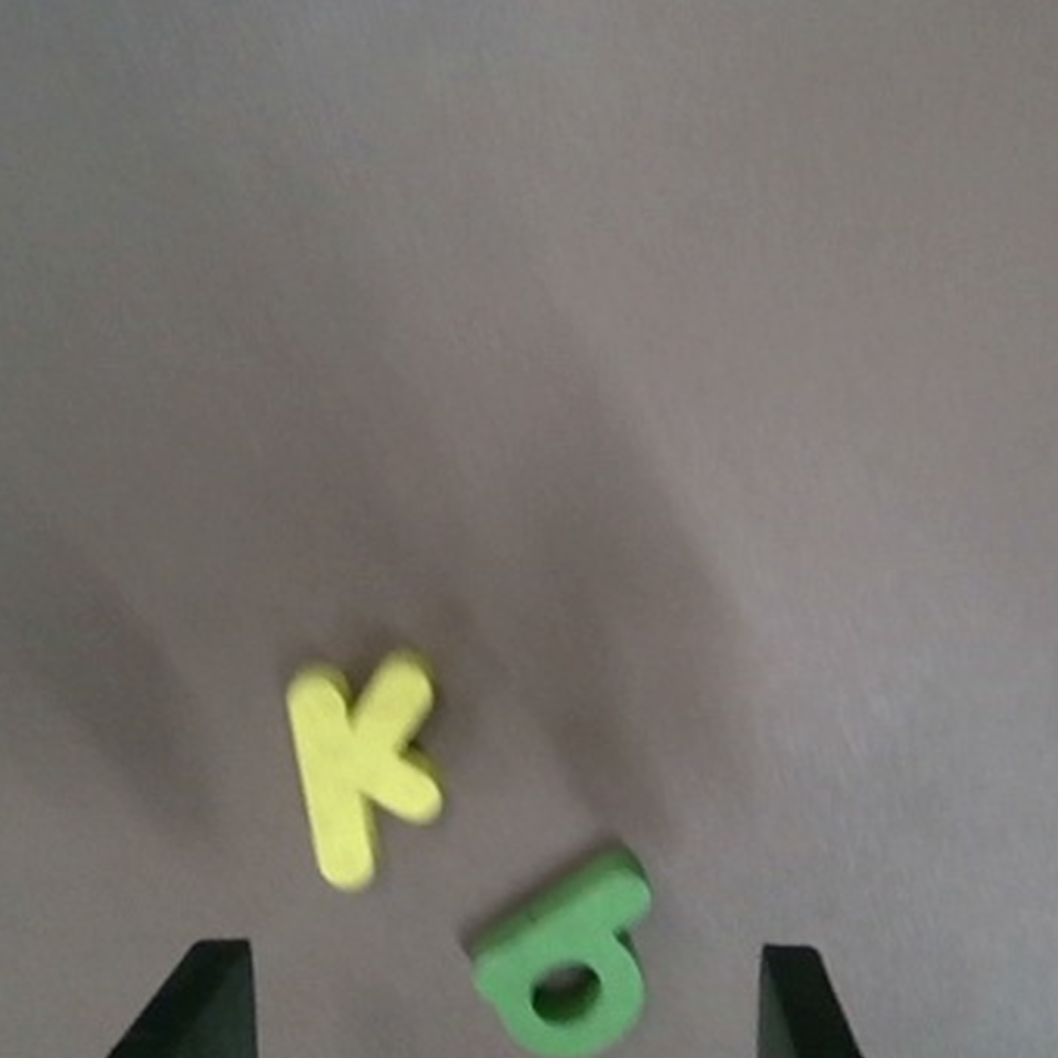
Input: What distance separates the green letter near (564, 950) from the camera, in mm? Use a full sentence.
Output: Seen from the camera, the green letter near (564, 950) lies at a depth of 192 millimetres.
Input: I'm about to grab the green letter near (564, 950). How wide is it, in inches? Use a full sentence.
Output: For the green letter near (564, 950), the width is 1.1 inches.
